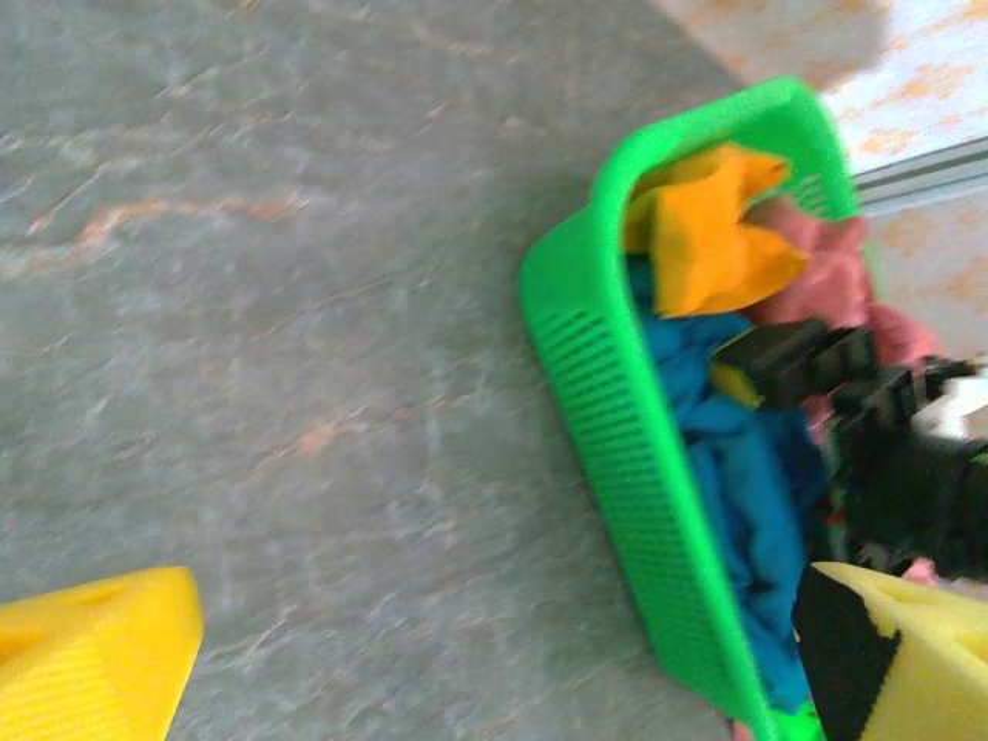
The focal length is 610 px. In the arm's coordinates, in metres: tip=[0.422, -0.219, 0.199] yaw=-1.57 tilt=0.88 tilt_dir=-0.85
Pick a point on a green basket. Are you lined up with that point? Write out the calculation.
Green basket: at (578, 304)
Spot straight below the gripper: (182, 498)
Offset right in the picture ~ 0.149 m
Offset up in the picture ~ 0.080 m
Picture right, in the arm's axes = (cos(yaw), sin(yaw)) = (cos(-1.57), sin(-1.57)) = (0.001, -1.000)
Picture up, in the arm's axes = (-sin(yaw), cos(yaw)) = (1.000, 0.001)
Move = offset right * picture right + offset up * picture up = 0.149 * (0.001, -1.000) + 0.080 * (1.000, 0.001) = (0.080, -0.149) m
Target = tip + move = (0.422, -0.219) + (0.080, -0.149) = (0.502, -0.368) m
Distance to move = sqrt(0.080**2 + (-0.149)**2) = 0.169 m
Lined up (within 0.02 m)? 0.169 >= 0.02, so no
